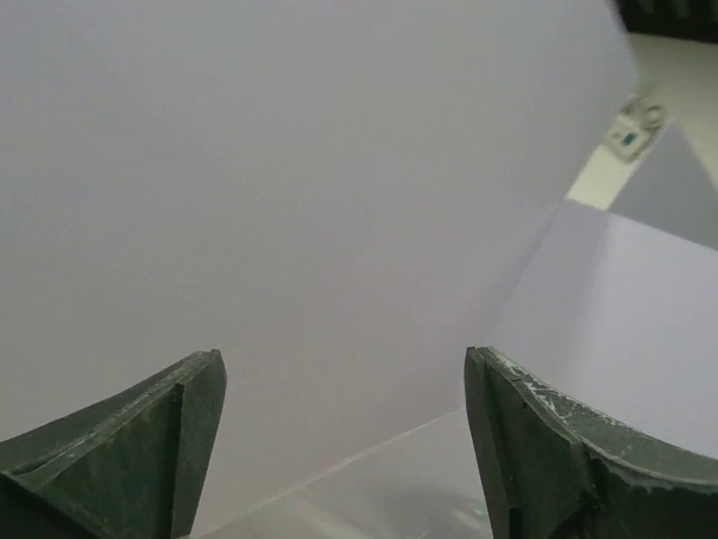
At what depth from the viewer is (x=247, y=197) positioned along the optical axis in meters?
0.646

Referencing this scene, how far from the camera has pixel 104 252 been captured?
1.898 ft

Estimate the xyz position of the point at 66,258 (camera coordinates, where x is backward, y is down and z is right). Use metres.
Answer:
(-0.560, -0.012, -0.316)

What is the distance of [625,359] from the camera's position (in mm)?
890

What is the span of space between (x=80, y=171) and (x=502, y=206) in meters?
0.682

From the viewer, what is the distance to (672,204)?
1.301m

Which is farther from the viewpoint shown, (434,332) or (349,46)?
(434,332)

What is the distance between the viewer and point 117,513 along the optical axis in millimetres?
88

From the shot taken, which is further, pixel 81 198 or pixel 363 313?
pixel 363 313

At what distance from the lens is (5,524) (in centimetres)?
6.1

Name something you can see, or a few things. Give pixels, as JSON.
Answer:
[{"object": "clear pane", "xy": [360, 488]}]

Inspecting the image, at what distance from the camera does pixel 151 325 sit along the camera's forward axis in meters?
0.640

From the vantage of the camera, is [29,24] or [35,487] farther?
[29,24]

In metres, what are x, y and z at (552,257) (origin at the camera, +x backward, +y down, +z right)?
(-1.042, -0.025, 0.398)

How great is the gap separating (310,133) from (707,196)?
1267 millimetres

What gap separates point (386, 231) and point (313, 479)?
1.620 feet

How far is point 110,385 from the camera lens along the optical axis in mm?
635

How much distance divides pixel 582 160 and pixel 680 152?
0.382 metres
